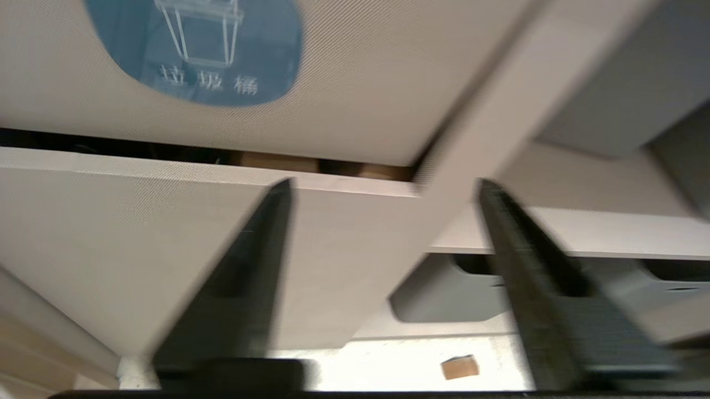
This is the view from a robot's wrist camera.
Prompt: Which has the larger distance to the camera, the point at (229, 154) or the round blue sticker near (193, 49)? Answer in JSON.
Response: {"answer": "point at (229, 154)"}

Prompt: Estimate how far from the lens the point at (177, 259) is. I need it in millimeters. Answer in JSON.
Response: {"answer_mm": 342}

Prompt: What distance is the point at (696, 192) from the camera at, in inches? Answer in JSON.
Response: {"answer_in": 21.9}

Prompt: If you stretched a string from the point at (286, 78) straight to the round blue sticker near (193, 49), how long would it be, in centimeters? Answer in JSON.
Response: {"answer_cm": 4.9}

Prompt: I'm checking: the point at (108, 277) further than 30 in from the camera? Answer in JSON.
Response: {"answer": false}

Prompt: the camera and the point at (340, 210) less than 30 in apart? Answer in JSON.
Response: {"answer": true}

